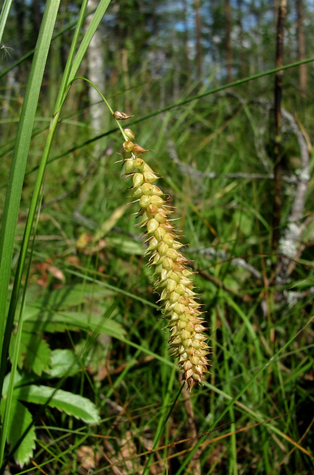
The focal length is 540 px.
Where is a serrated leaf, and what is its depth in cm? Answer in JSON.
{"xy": [60, 401], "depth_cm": 23.8}
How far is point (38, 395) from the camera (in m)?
0.238
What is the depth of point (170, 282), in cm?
16.2
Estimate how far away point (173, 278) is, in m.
0.162
